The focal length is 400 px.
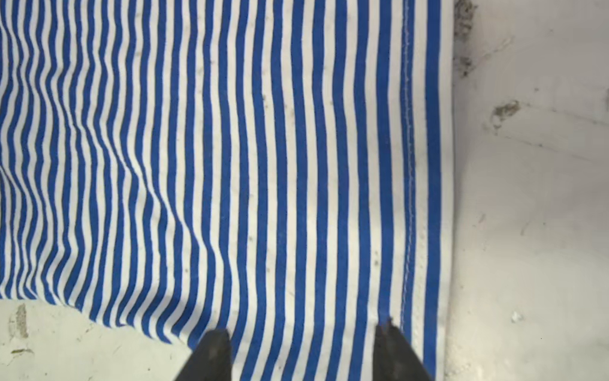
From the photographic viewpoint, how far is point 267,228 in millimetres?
185

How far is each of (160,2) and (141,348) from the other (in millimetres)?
165

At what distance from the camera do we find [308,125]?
171 millimetres

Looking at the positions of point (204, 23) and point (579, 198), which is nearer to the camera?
point (579, 198)

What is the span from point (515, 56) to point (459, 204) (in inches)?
2.12

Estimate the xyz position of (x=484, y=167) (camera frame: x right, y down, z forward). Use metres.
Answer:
(0.066, -0.009, 0.150)

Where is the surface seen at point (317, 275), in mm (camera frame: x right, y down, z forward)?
(5, 32, 180)

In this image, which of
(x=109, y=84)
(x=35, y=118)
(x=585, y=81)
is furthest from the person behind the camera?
(x=35, y=118)

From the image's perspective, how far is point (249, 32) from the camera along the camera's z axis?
174mm

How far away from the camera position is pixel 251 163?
0.184m

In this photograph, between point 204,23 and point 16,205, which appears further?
point 16,205

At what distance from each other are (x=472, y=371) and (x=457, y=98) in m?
0.095

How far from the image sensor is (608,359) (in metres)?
0.146

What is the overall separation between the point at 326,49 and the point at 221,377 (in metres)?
0.118

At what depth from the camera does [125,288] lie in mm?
220

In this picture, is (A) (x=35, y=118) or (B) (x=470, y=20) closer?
(B) (x=470, y=20)

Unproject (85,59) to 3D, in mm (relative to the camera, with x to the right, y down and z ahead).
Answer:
(-120, -67, 211)

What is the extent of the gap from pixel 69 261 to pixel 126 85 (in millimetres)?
99

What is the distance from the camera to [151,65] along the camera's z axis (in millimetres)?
195

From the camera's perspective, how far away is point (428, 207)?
15.9 centimetres

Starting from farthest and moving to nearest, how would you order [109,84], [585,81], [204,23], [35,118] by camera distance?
[35,118]
[109,84]
[204,23]
[585,81]

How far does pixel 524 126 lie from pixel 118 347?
0.714 feet

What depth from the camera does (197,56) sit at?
0.186 metres
